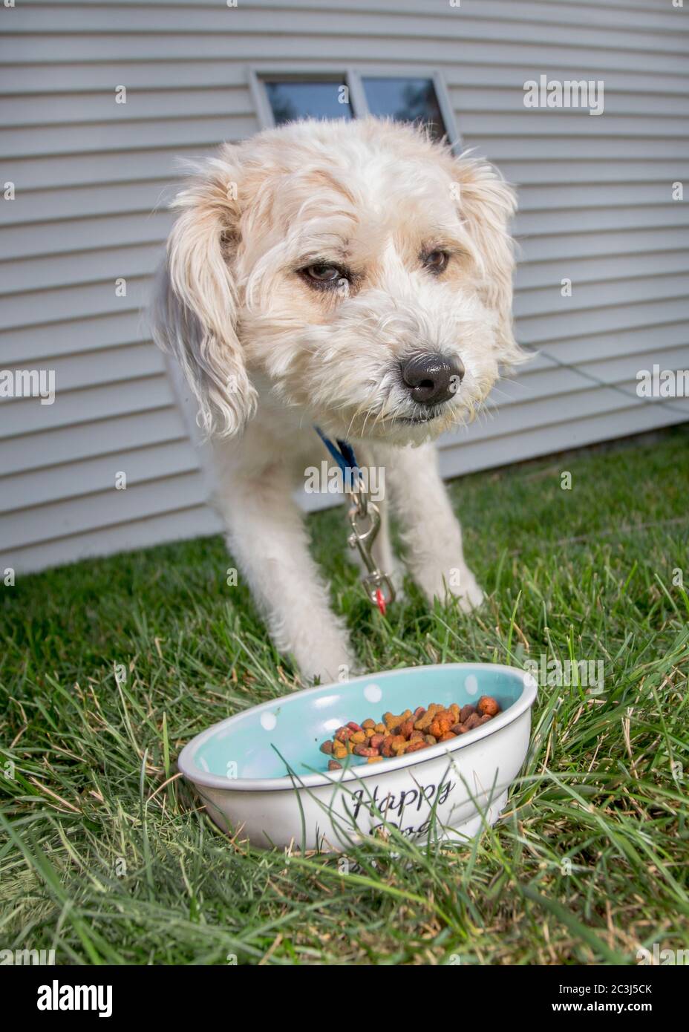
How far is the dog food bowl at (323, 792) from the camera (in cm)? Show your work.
Edge pixels: (179, 770), (531, 736)
Physical size ≈ 10.9 cm
Apparent size = √((531 − 179)² + (770 − 736)²) = 354 px
Focal length ≈ 1040 px
Distance = focal length × physical size ÷ apparent size = 1040 × 10.9 ÷ 354 = 32.0 cm
